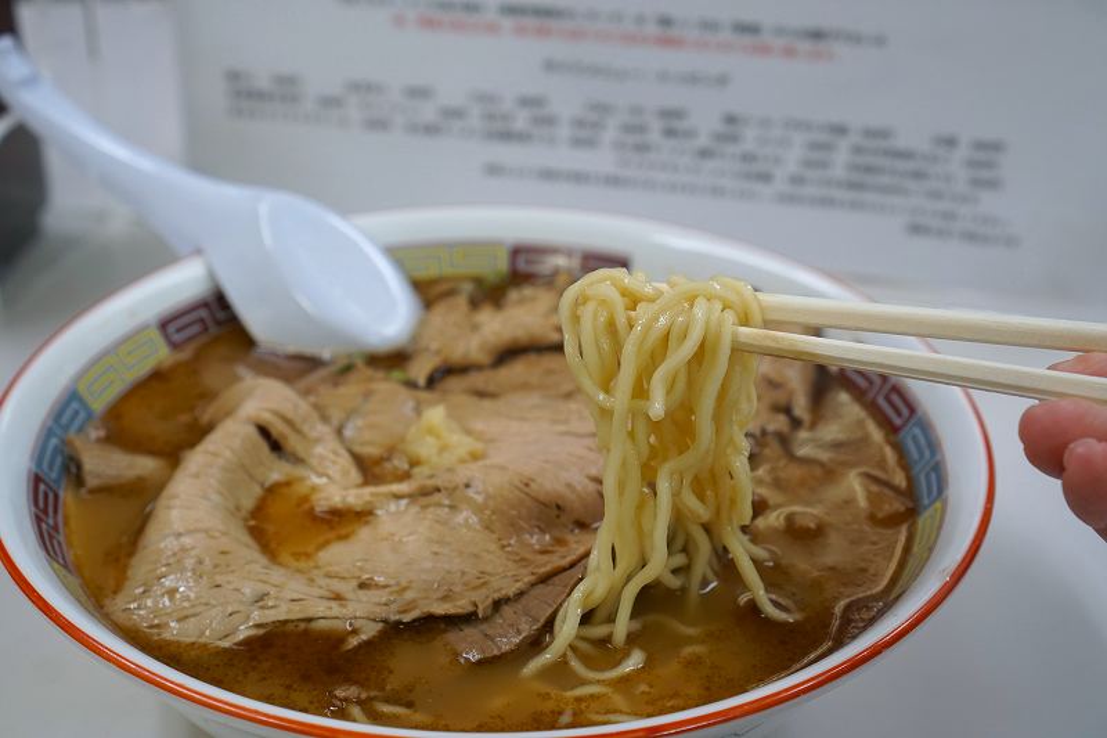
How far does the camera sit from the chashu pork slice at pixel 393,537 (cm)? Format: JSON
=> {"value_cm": 31.1}
